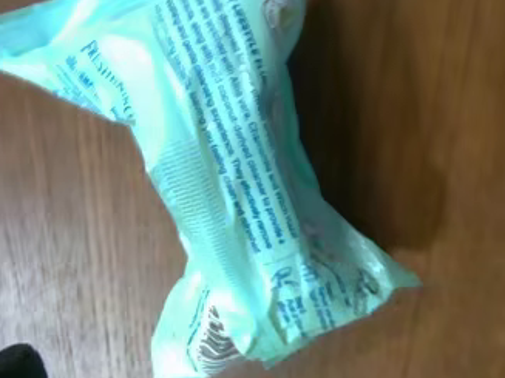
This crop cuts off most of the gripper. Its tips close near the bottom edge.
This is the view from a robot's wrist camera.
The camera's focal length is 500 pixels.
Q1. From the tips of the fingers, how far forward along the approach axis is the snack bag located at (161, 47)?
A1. 0.037 metres.

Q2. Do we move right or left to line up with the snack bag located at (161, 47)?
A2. Left.

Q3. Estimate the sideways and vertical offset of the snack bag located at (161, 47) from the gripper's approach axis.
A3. Left by 0.034 metres, then up by 0.054 metres.

